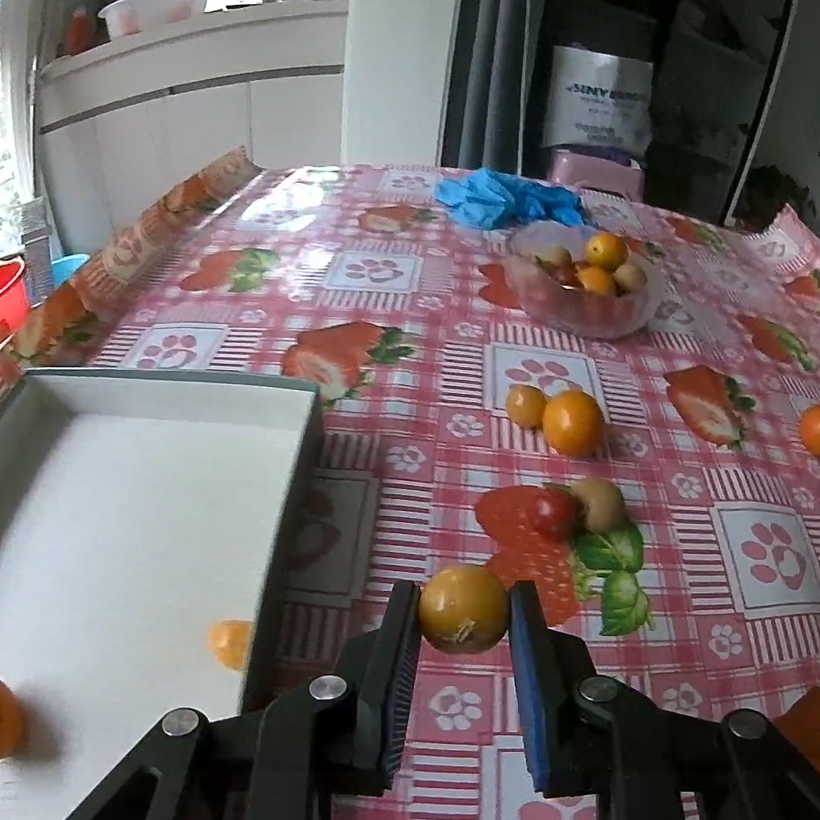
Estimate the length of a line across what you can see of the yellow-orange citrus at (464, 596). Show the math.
Physical span ≈ 2.2 cm
Endpoints: (464, 563), (464, 653)
Span in pixels = 653 − 563 = 90 px
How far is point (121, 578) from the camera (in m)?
0.177
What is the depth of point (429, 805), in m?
0.145
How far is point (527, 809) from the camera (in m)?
0.147
